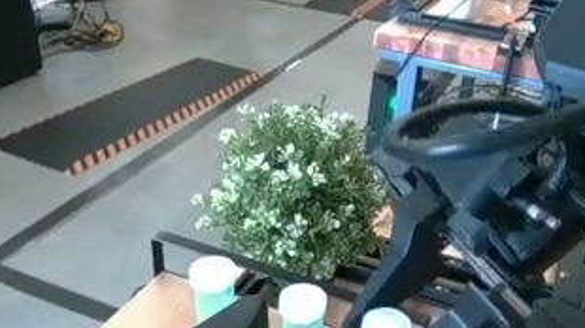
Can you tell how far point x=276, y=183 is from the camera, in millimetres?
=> 519
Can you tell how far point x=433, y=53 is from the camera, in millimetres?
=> 1567
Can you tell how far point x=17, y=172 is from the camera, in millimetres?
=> 2538
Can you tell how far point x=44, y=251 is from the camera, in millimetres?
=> 2081
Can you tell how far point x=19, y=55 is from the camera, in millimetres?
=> 3349
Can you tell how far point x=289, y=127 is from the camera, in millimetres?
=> 542
